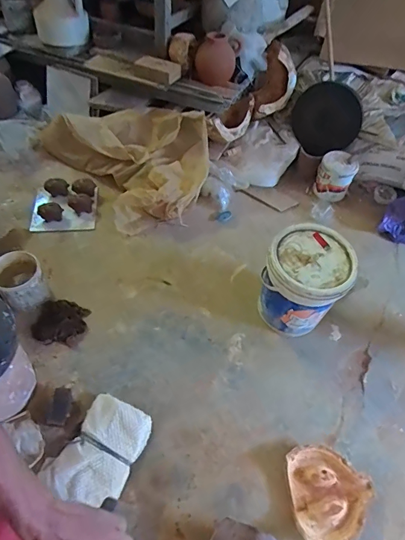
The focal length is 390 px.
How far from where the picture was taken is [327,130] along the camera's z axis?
72.30 inches

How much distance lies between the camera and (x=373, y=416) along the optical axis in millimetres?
1362

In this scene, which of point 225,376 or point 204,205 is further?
point 204,205

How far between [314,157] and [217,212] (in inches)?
21.70

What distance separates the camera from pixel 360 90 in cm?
180.2

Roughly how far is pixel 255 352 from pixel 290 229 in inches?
19.19

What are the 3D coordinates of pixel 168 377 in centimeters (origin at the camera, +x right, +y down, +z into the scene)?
(-12.3, 38.9, 140.7)

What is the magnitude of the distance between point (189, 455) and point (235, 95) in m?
1.471

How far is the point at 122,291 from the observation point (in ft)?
5.494

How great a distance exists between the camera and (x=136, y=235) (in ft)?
5.799

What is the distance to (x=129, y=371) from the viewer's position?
1.408m

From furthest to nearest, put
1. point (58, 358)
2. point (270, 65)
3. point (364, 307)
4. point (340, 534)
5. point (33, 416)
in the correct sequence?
point (270, 65) → point (364, 307) → point (58, 358) → point (33, 416) → point (340, 534)

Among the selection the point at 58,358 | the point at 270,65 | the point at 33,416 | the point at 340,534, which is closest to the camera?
the point at 340,534

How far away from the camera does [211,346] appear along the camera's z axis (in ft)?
5.017

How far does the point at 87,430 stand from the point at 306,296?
2.729ft

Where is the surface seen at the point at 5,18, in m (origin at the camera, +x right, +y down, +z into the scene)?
(-0.923, -1.174, 1.820)

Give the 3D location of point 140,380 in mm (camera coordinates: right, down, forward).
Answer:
(-221, 395, 1391)

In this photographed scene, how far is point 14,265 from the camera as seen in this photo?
1475mm

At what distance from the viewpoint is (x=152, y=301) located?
1.626 m

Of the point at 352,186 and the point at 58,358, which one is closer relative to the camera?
the point at 58,358

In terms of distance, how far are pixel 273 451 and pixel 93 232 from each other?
1.170 m

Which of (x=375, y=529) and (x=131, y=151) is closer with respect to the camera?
(x=375, y=529)

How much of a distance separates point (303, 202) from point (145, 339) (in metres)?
0.995
